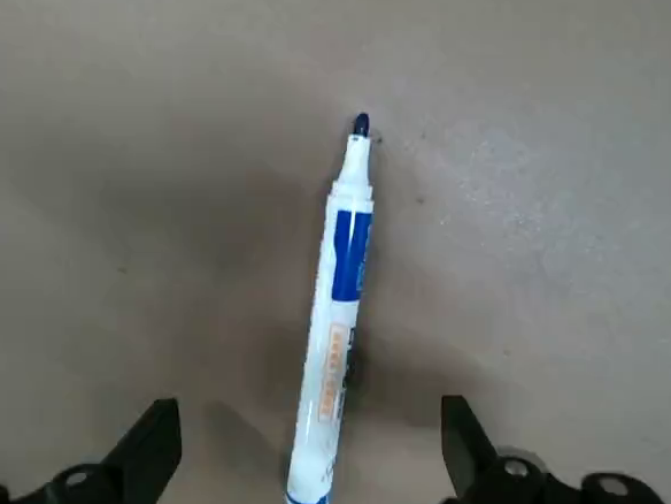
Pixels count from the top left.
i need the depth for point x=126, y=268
15.5 cm
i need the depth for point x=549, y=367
15.0 cm
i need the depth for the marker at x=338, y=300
14.0 cm
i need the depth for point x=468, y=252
14.7 cm
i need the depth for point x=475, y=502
8.5 cm
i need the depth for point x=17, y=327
16.1 cm
